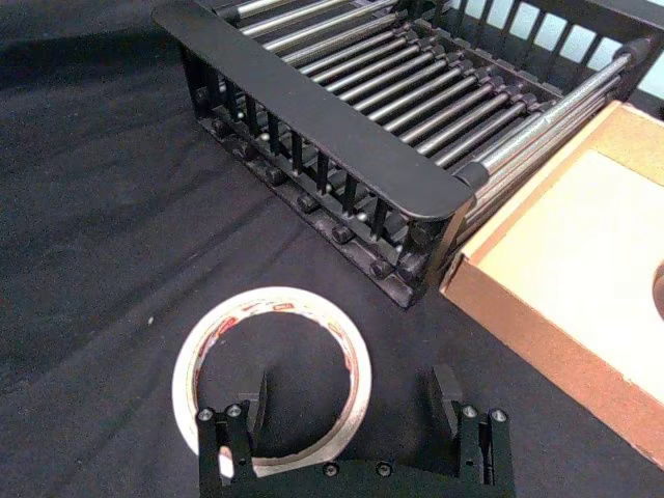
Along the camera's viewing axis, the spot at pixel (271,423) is 189 mm out.
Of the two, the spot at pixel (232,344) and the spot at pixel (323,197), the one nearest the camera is the spot at pixel (232,344).
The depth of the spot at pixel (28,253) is 237 mm.
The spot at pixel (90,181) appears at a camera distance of 273 mm.
